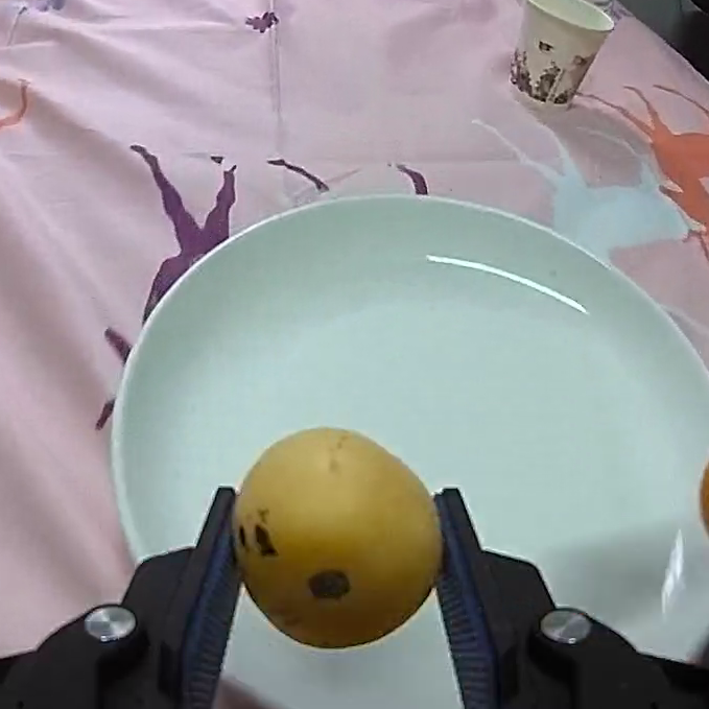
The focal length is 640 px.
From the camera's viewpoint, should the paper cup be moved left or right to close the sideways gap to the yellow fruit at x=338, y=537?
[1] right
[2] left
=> [2]
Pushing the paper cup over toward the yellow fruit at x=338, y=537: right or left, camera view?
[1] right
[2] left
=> [2]
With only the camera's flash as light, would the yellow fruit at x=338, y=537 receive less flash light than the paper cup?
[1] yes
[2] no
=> [2]
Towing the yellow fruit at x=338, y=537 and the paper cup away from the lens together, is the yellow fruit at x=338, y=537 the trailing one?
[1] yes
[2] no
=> [1]
